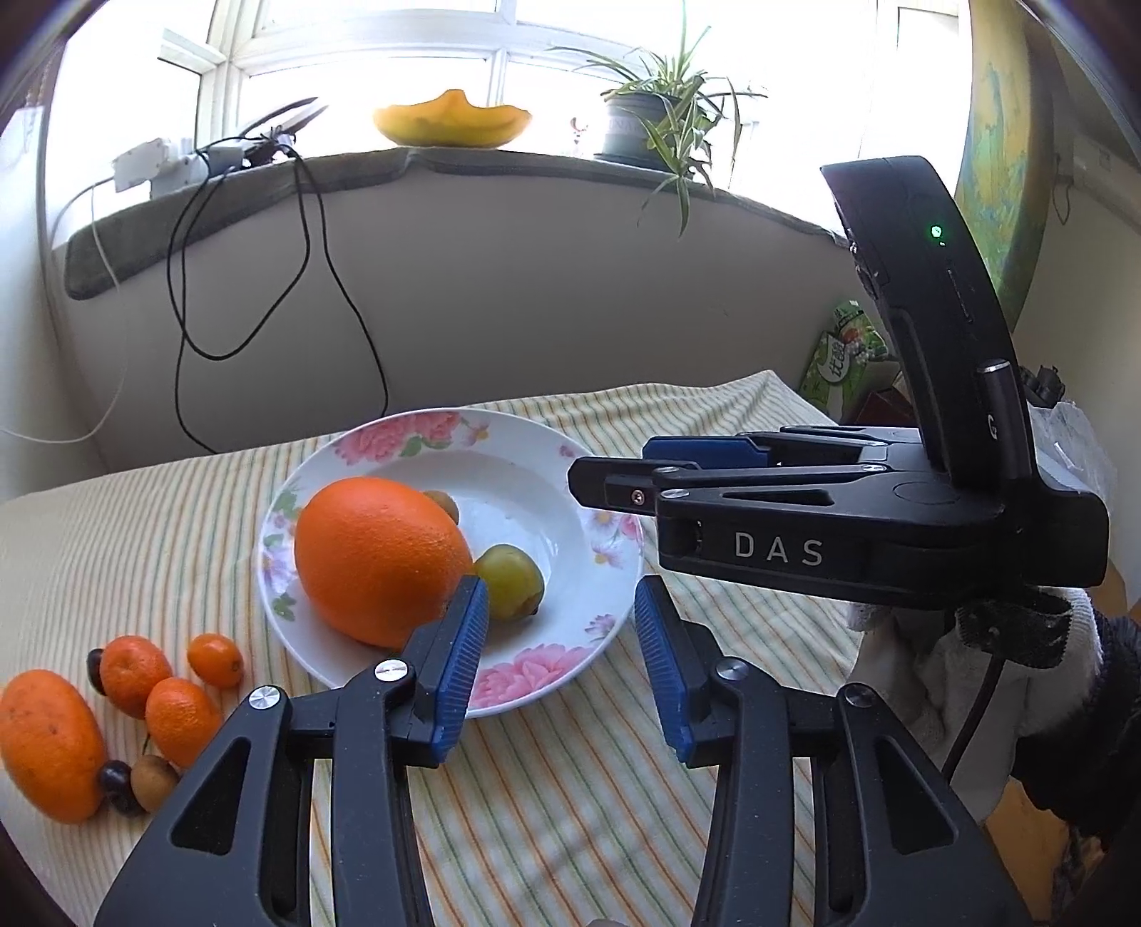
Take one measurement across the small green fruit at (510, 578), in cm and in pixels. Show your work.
True size ≈ 3.2 cm
Edge pixels: (498, 544), (524, 617)
Size in the image = √((524 - 498)² + (617 - 544)²) = 77 px
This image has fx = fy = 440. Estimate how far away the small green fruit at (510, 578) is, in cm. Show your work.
Distance from the camera = focal length × true size / size in the image = 440 × 3.2 / 77 = 18.3 cm
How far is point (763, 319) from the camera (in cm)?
63.1
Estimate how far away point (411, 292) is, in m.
0.418
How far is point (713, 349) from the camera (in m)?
0.636
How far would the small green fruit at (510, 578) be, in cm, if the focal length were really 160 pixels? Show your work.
Distance from the camera = focal length × true size / size in the image = 160 × 3.2 / 77 = 6.6 cm
